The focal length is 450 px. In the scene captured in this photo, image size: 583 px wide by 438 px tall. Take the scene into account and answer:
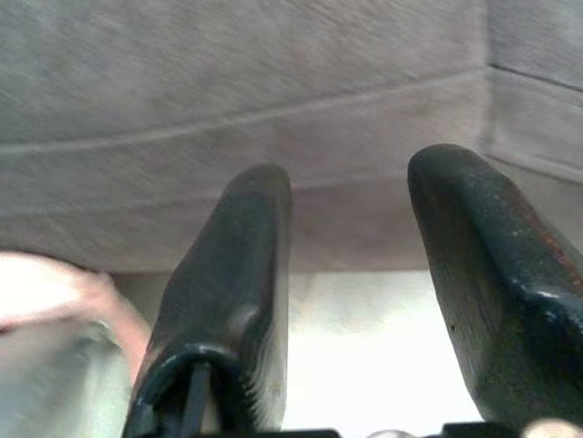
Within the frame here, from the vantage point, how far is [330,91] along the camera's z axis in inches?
7.31

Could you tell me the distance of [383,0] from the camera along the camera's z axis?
18.2 centimetres

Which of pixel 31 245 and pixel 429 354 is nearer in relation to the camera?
pixel 31 245

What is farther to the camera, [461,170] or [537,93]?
[537,93]

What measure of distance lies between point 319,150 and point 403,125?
39 millimetres

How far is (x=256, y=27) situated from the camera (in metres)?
0.175

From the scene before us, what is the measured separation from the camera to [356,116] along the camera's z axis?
0.192 metres

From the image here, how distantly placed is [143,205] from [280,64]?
0.097 metres

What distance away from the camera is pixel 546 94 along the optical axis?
200 millimetres

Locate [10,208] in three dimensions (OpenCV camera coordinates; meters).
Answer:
(-0.133, -0.005, 0.218)

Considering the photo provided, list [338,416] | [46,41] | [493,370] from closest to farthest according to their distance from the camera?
[493,370] < [46,41] < [338,416]

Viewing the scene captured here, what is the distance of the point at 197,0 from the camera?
0.560 ft

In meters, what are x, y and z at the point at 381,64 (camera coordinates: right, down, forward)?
(0.038, -0.065, 0.185)

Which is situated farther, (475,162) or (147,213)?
(147,213)

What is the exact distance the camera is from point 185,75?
0.177 metres

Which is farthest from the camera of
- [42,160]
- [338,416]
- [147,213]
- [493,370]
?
[338,416]

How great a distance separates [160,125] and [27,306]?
140 millimetres

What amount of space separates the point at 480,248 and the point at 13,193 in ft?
0.697

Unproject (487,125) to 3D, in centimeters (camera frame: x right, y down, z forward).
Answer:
(9.1, -4.3, 20.3)

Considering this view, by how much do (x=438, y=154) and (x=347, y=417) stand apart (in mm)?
492

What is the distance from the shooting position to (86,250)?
0.259 meters

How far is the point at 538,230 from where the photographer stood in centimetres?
6.2

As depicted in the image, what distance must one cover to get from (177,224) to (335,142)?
9.6cm
